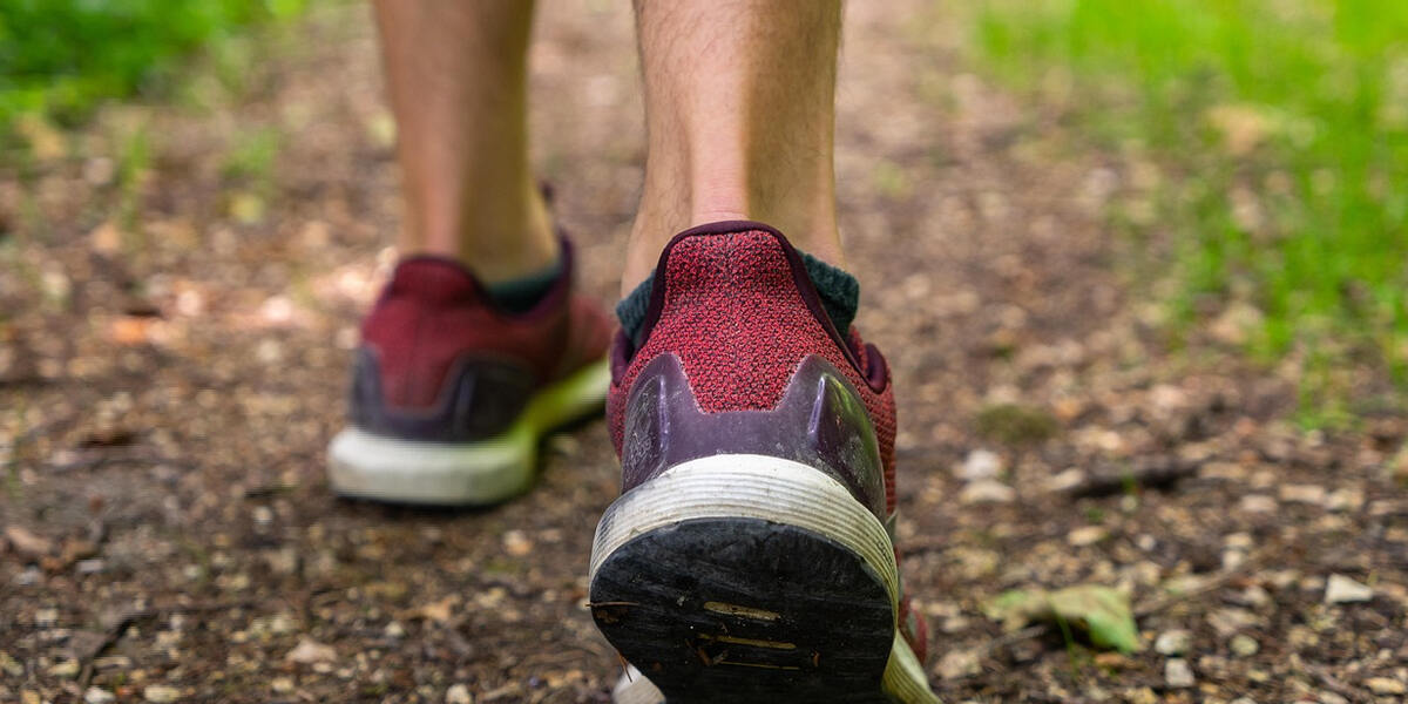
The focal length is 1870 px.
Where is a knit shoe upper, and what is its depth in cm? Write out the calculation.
Position in the image: (751, 373)
Endpoints: (654, 284), (924, 640)
Size in the image = sqrt((924 - 654)^2 + (640 - 284)^2) = 447 px
Actual size ≈ 13.5 cm
Depth = focal length * actual size / size in the image = 1870 * 13.5 / 447 = 56.5 cm
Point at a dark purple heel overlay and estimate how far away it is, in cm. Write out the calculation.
Position in the image: (773, 432)
Endpoints: (627, 418), (874, 438)
Size in the image = sqrt((874 - 627)^2 + (438 - 418)^2) = 248 px
Actual size ≈ 7.3 cm
Depth = focal length * actual size / size in the image = 1870 * 7.3 / 248 = 55.0 cm
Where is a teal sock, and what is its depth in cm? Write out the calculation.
Position in the image: (817, 269)
Endpoints: (617, 309), (859, 289)
Size in the image = sqrt((859 - 617)^2 + (309 - 289)^2) = 243 px
Actual size ≈ 7.9 cm
Depth = focal length * actual size / size in the image = 1870 * 7.9 / 243 = 60.8 cm
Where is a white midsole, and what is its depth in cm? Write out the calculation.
Position in the image: (751, 500)
Endpoints: (615, 500), (882, 526)
Size in the image = sqrt((882 - 615)^2 + (526 - 500)^2) = 268 px
Actual size ≈ 7.6 cm
Depth = focal length * actual size / size in the image = 1870 * 7.6 / 268 = 53.0 cm
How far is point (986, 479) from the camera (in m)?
0.849
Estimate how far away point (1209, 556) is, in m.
0.752
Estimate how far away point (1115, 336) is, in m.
1.028
